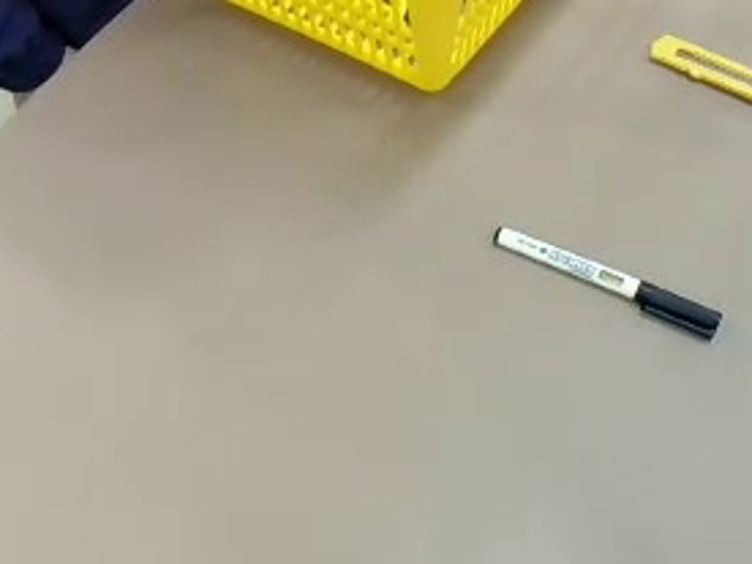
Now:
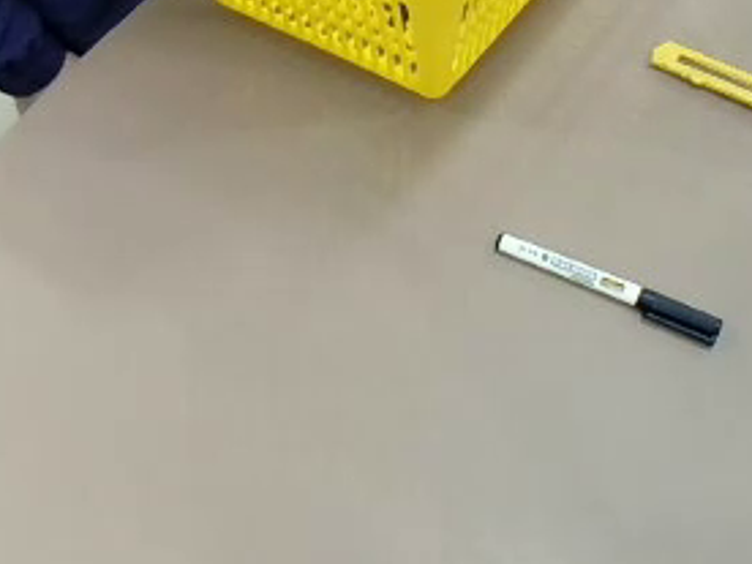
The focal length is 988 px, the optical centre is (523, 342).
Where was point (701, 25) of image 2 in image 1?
[700, 19]
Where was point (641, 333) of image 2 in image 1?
[640, 327]
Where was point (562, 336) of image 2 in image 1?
[561, 330]
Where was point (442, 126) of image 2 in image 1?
[441, 120]
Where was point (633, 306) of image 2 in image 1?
[631, 299]
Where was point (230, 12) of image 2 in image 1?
[228, 5]
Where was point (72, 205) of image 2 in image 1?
[70, 199]
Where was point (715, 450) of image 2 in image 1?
[714, 444]
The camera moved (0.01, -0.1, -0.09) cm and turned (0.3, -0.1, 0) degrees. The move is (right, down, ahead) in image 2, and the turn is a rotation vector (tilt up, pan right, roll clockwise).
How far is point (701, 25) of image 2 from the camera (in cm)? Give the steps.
Same point in image 1: (700, 19)
Lens distortion: too large to triangulate
Depth by eye ≈ 66.5 cm
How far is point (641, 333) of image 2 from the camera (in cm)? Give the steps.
Same point in image 1: (640, 327)
Lens distortion: small
With the camera's turn undone = (640, 327) rotated by (-0.3, 0.1, 0) degrees = (642, 332)
Parallax in x = 642 - 641 = 1 px, too small to triangulate
Depth by eye ≈ 54.9 cm
